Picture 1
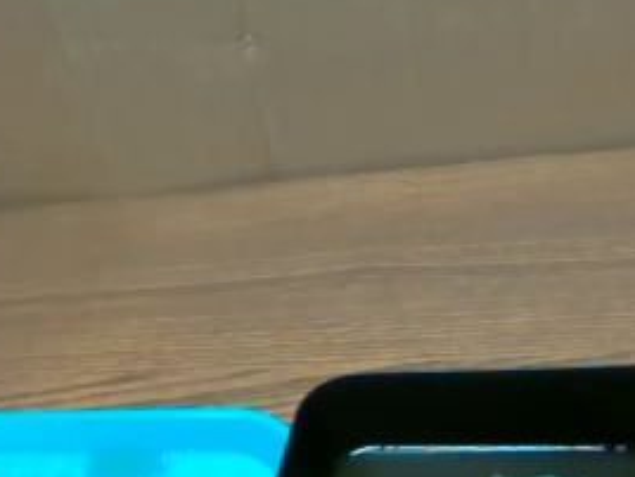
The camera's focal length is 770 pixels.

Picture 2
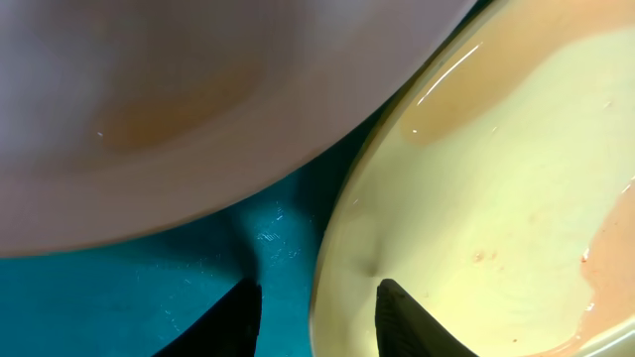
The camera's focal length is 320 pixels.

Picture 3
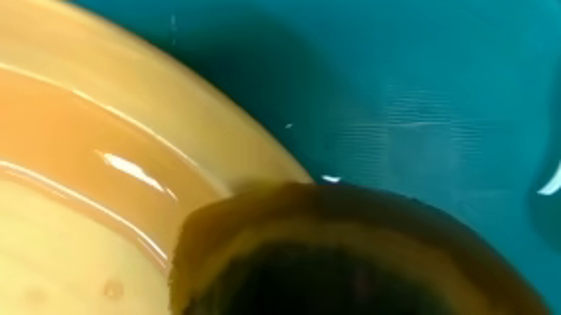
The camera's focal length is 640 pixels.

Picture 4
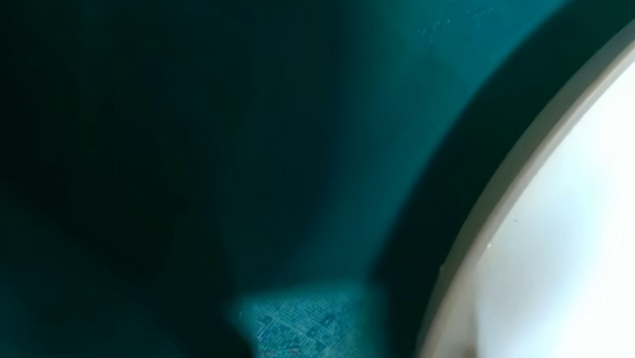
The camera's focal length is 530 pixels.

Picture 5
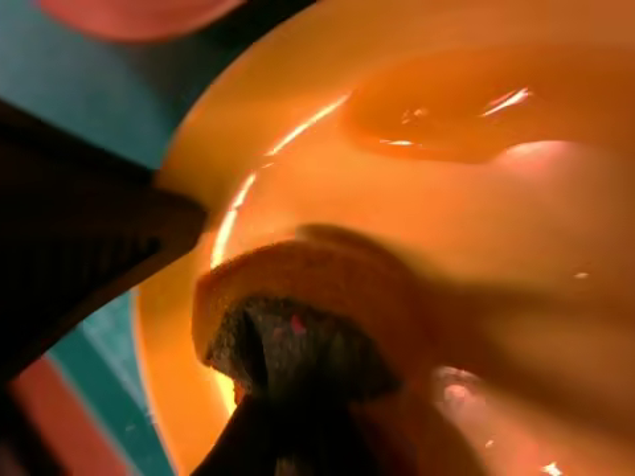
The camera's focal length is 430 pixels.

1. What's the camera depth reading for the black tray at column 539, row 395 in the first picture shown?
Roughly 324 millimeters.
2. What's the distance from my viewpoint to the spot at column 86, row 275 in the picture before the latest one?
Roughly 88 millimeters.
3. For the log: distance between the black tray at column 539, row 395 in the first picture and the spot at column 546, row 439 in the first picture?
Roughly 23 millimeters.
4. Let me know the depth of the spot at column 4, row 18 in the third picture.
Roughly 107 millimeters.
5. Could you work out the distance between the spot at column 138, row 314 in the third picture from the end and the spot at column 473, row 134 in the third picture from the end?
Roughly 69 millimeters.
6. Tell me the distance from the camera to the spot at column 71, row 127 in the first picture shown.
Roughly 666 millimeters.
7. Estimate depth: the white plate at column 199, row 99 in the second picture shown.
Roughly 70 millimeters.
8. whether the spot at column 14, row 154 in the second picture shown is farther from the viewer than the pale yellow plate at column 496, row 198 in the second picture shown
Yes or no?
No.
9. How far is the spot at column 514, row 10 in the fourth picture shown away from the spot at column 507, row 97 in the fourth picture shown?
Roughly 13 millimeters.
